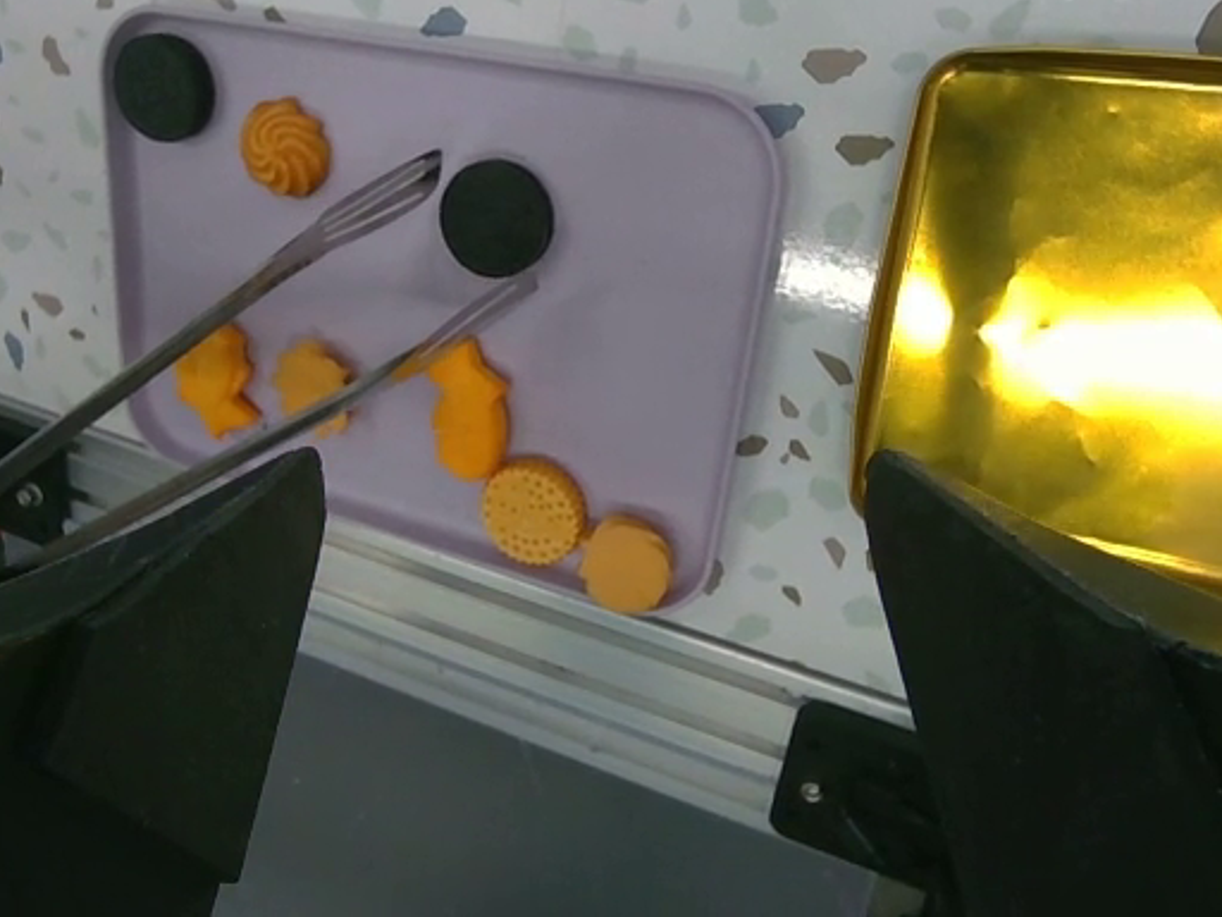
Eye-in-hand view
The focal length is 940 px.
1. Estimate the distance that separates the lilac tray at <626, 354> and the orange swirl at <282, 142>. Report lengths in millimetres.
168
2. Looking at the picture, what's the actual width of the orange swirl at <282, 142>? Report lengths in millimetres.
42
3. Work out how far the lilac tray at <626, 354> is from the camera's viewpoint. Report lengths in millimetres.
378
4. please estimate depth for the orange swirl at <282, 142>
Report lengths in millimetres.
390
